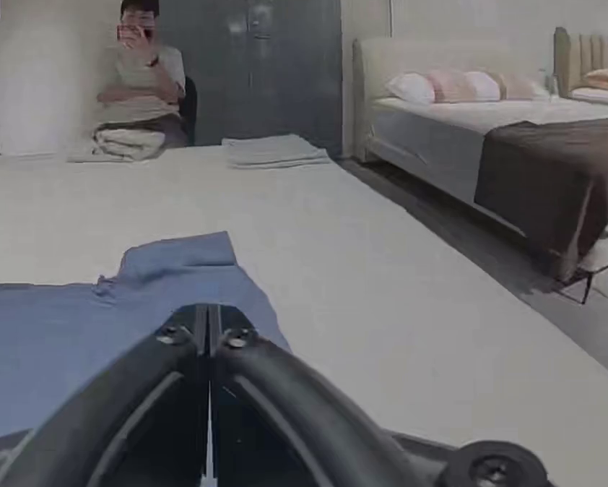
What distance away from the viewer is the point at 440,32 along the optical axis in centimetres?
304.3

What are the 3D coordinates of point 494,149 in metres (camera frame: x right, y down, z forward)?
(0.859, -0.364, 1.695)

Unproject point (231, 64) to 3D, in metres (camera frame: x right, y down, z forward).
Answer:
(-0.505, -1.278, 2.719)

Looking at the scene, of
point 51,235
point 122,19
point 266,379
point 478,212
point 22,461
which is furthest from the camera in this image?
point 478,212

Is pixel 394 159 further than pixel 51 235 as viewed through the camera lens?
Yes

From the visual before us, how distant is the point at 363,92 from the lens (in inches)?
113.97

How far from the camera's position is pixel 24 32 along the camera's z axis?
2.14 m

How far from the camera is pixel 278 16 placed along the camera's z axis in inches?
104.78

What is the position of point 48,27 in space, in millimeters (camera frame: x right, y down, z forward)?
(-1779, -1454, 2186)

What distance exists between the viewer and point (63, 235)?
0.67 meters

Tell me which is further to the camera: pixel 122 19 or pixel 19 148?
pixel 19 148

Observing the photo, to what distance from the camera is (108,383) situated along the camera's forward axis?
75mm

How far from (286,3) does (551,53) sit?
2.83 m

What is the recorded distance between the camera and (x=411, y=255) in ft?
2.23

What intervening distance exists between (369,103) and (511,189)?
1.57m

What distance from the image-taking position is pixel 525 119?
1974 mm

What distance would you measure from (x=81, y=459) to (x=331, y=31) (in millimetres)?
3208

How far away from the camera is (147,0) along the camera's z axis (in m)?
1.62

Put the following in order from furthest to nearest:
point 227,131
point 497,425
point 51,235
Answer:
point 227,131 → point 51,235 → point 497,425

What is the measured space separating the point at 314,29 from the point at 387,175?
1.21m

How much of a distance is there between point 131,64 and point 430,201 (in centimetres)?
181.7

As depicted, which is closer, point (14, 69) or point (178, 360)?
point (178, 360)

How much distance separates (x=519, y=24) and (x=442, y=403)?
13.242 ft
